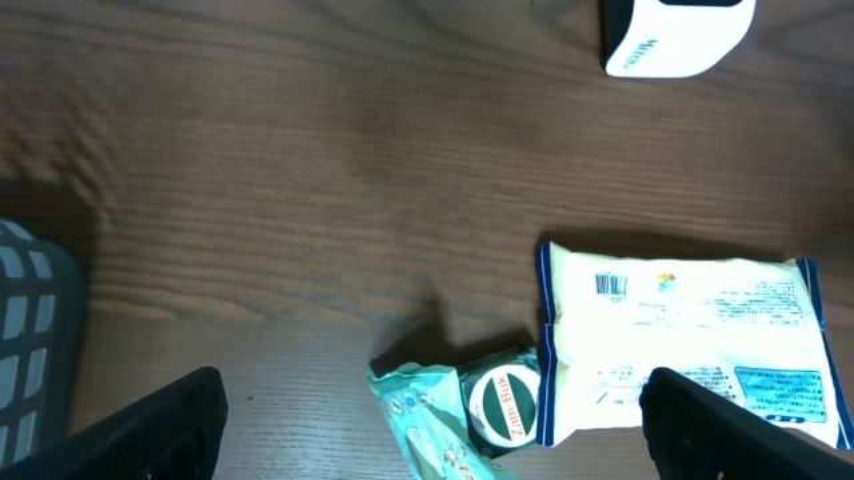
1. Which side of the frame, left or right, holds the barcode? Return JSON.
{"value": "right"}
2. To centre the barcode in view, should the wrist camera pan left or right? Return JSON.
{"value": "right"}
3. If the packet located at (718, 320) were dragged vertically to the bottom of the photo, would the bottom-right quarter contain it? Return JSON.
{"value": "yes"}
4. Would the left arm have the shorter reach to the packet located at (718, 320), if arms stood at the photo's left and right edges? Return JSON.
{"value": "no"}
